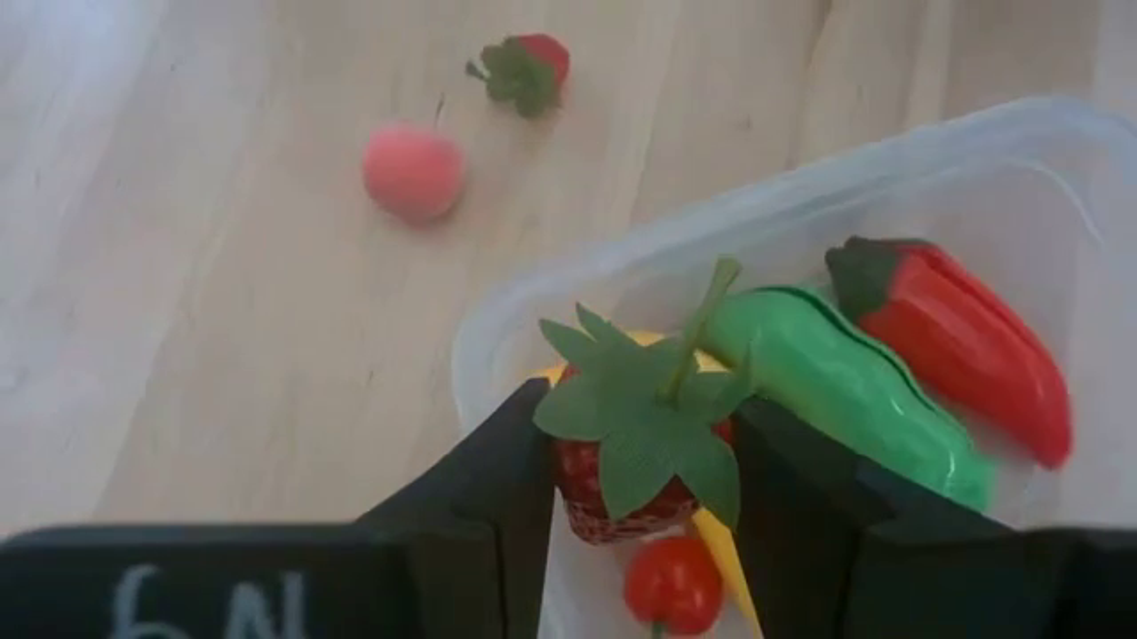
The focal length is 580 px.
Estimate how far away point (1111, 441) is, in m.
0.171
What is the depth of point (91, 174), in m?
0.197
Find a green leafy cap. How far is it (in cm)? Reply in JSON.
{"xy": [649, 409], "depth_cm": 8.6}
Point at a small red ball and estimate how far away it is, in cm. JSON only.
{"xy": [672, 583], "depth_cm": 14.8}
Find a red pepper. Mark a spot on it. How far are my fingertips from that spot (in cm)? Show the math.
Where the fingertips would meet: at (621, 417), depth ≈ 10.9 cm
Red pepper: at (962, 347), depth ≈ 15.1 cm
Forward = object depth - fingertip depth = 15.1 - 10.9 = 4.2 cm
Right of the fingertips ≈ 9.5 cm
Down from the fingertips ≈ -1.1 cm
Total distance = √(forward² + right² + down²) = √(4.2² + 9.5² + (-1.1)²) = 10.4 cm
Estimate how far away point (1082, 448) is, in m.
0.170
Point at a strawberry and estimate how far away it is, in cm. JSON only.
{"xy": [626, 480], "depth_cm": 8.1}
